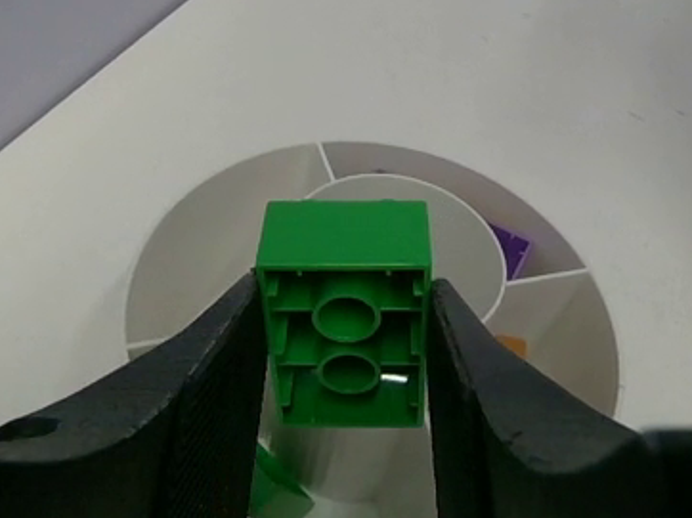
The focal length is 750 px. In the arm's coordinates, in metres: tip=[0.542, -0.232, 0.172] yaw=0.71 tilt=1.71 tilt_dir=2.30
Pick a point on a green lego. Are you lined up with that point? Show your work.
Green lego: at (345, 312)
Where the gripper would land if lowered vertically: (346, 292)
Offset right in the image ≈ 0.001 m
Offset up in the image ≈ -0.005 m
Image right, in the arm's axes = (cos(yaw), sin(yaw)) = (cos(0.71), sin(0.71)) = (0.758, 0.652)
Image up, in the arm's axes = (-sin(yaw), cos(yaw)) = (-0.652, 0.758)
Move = offset right · image right + offset up · image up = 0.001 · (0.758, 0.652) + (-0.005) · (-0.652, 0.758) = (0.004, -0.003) m
New position = tip + move = (0.542, -0.232) + (0.004, -0.003) = (0.546, -0.235) m
Distance to move = √(0.004² + (-0.003)²) = 0.005 m
Lined up (within 0.02 m)? 0.005 < 0.02, so yes
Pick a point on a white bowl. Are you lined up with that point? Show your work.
White bowl: at (199, 257)
Where the gripper would land if lowered vertically: (346, 292)
Offset right in the image ≈ -0.045 m
Offset up in the image ≈ 0.081 m
Image right, in the arm's axes = (cos(yaw), sin(yaw)) = (cos(0.71), sin(0.71)) = (0.758, 0.652)
Image up, in the arm's axes = (-sin(yaw), cos(yaw)) = (-0.652, 0.758)
Move = offset right · image right + offset up · image up = -0.045 · (0.758, 0.652) + 0.081 · (-0.652, 0.758) = (-0.087, 0.032) m
New position = tip + move = (0.542, -0.232) + (-0.087, 0.032) = (0.455, -0.200) m
Distance to move = √((-0.087)² + 0.032²) = 0.093 m
Lined up (within 0.02 m)? 0.093 ≥ 0.02, so no
